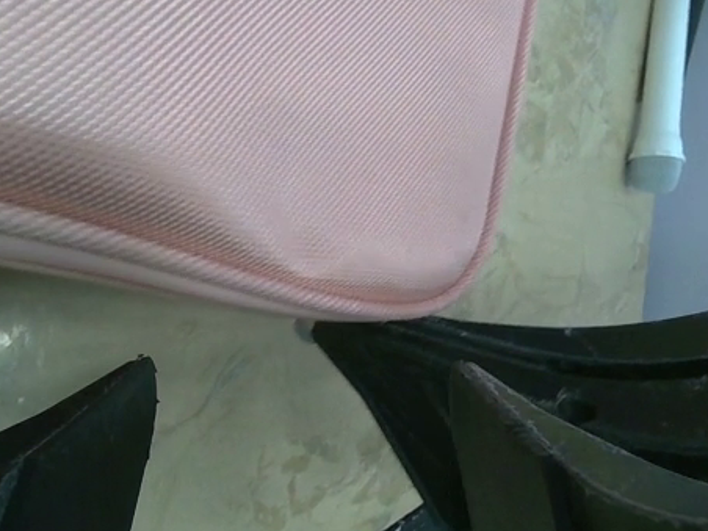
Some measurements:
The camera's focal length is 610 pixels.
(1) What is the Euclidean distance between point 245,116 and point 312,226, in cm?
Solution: 2.9 cm
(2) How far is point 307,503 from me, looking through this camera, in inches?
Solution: 11.4 in
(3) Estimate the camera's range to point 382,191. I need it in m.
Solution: 0.153 m
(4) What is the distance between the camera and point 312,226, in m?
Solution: 0.136 m
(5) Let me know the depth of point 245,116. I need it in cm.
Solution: 12.1 cm
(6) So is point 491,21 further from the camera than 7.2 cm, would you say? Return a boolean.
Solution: True
